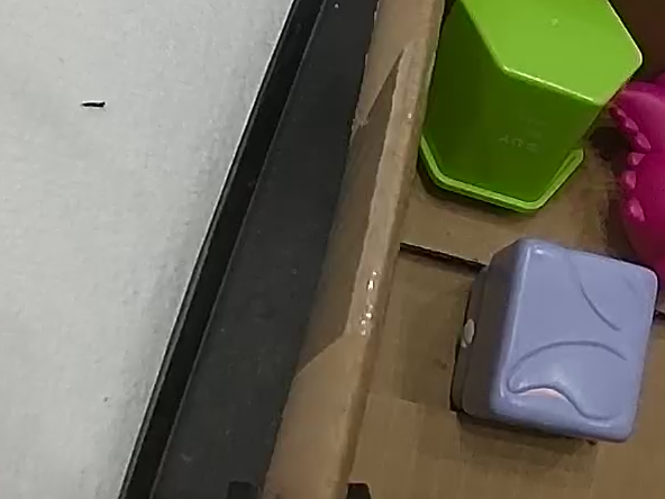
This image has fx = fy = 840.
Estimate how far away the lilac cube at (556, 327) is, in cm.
19.5
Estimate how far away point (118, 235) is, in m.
0.235
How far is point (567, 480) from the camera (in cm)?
21.6
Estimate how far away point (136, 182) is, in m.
0.240
